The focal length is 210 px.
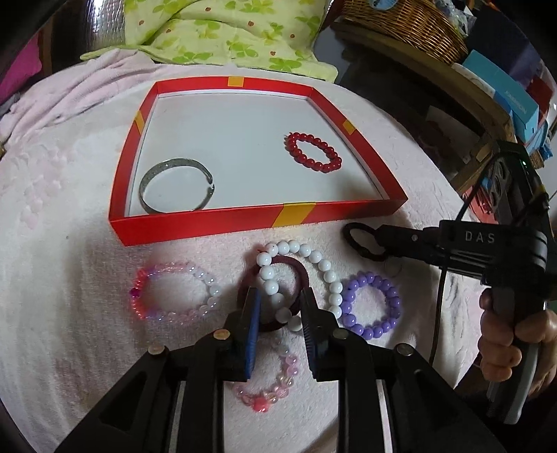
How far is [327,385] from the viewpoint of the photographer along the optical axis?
114mm

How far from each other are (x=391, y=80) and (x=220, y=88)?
0.946m

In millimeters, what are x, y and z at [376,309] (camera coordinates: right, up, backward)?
(78, -56, -151)

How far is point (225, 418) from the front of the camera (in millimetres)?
90

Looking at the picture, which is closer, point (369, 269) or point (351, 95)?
point (369, 269)

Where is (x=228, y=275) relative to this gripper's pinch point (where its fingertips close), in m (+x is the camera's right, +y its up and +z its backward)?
(-0.032, 0.011, -0.007)

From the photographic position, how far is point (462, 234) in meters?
0.095

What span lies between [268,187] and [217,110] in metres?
0.149

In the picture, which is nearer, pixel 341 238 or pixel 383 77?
pixel 341 238

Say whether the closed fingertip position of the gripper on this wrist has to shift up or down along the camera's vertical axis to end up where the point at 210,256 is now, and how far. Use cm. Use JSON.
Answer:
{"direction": "up", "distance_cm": 2.3}

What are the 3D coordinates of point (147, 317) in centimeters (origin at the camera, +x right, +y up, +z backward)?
(-8.2, -4.9, -10.9)

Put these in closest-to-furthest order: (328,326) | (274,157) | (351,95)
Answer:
(328,326), (274,157), (351,95)

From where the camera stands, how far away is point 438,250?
13.1 cm

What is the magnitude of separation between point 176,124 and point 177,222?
0.154 meters

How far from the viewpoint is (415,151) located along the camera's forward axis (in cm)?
39.5

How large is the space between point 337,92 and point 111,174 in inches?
21.83

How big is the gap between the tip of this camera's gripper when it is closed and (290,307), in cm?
1.4

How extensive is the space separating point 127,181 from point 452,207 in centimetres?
49.2

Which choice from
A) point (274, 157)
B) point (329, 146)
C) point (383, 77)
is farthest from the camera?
point (383, 77)

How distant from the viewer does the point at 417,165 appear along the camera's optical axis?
1.133ft

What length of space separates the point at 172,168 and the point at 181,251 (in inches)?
3.21

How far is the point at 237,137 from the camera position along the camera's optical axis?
208 millimetres

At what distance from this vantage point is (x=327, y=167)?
21.1 cm

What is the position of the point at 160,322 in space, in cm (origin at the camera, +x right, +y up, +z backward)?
(-7.3, -5.1, -11.0)

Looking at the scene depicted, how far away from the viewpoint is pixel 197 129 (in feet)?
0.661

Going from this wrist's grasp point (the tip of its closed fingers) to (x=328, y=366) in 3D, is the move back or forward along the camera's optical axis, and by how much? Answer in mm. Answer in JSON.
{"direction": "back", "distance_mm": 65}

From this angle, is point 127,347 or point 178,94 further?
point 178,94
